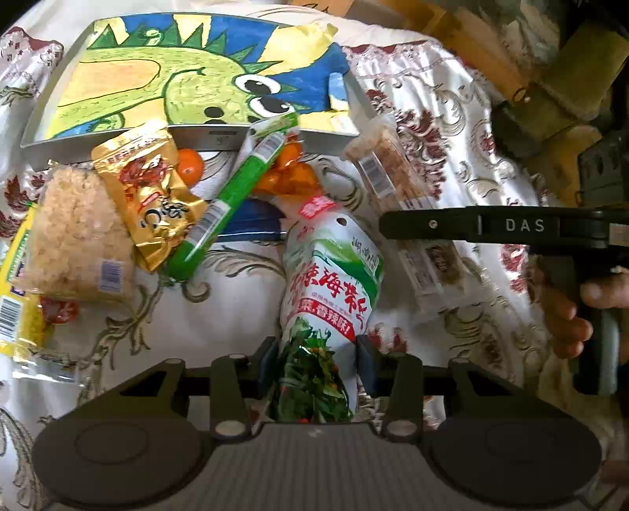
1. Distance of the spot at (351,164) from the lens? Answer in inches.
Around 11.3 in.
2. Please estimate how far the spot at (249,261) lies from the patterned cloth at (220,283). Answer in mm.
Estimated: 26 mm.
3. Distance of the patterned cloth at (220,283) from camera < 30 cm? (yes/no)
Yes
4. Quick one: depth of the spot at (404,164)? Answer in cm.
It's 18.2 cm away.
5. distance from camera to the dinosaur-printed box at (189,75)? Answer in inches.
The dinosaur-printed box at (189,75) sits about 9.8 in away.
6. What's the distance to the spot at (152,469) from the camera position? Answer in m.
Its depth is about 0.041 m.
